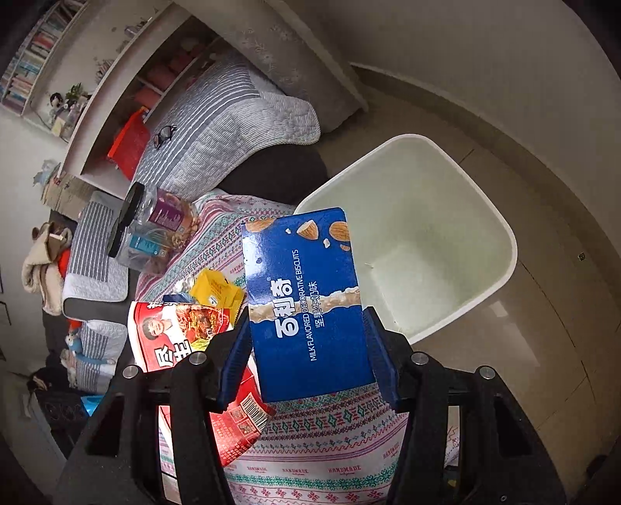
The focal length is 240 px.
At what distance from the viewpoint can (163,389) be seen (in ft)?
0.202

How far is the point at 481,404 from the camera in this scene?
0.050 m

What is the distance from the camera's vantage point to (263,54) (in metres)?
0.411

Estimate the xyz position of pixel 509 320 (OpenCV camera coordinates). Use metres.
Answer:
(0.386, 0.129, 0.329)

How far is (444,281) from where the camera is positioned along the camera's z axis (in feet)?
1.335

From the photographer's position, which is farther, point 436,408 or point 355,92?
point 355,92

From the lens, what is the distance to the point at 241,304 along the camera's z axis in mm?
332

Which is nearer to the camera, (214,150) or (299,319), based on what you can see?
(299,319)

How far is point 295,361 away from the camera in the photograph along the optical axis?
0.337 feet

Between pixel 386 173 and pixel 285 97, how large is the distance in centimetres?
28.3

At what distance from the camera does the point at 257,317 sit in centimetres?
10.5

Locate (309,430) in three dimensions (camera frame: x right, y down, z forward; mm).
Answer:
(-2, 206, 223)

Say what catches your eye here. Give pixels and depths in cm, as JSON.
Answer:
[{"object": "blue biscuit box", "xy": [306, 295], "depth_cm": 10.9}, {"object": "grey sofa", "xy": [225, 128], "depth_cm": 39.3}, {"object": "white trash bin", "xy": [446, 194], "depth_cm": 29.0}]

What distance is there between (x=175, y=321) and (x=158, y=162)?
492 mm

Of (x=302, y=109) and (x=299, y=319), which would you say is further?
(x=302, y=109)

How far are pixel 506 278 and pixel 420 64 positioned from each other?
0.549 metres

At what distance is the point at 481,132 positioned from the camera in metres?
0.405

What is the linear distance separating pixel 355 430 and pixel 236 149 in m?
0.500
